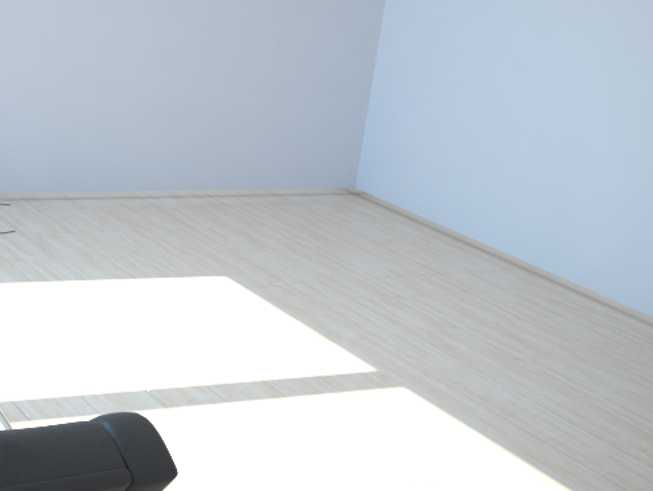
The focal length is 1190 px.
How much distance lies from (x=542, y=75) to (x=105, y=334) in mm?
3094

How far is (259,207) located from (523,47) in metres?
1.84

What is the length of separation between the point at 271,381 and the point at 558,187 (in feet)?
8.62

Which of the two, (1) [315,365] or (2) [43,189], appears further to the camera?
(2) [43,189]

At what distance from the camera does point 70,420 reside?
4.02 m

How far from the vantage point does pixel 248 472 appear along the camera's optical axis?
3.86 metres

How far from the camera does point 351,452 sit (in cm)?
413

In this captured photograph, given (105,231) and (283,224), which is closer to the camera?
(105,231)

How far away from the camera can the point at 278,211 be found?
728 centimetres

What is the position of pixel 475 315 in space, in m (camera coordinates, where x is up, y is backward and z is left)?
(-0.34, -5.85, -0.72)

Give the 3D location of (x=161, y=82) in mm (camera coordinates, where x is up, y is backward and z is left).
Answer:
(958, -6945, 970)

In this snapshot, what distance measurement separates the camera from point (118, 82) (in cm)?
678

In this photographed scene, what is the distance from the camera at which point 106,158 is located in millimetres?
6883

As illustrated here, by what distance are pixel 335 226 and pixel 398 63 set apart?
1.24m

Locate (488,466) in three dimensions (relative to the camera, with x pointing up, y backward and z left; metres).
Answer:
(-0.77, -4.20, -0.57)

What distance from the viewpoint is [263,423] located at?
4.24 m

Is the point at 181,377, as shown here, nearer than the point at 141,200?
Yes

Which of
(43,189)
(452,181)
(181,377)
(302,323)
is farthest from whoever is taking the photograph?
(452,181)

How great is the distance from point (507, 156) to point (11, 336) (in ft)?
10.9

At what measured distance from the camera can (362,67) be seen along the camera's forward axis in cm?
779

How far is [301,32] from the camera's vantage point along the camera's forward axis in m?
7.42

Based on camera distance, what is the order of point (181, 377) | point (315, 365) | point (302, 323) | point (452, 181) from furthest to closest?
1. point (452, 181)
2. point (302, 323)
3. point (315, 365)
4. point (181, 377)

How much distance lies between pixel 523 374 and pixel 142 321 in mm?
1646
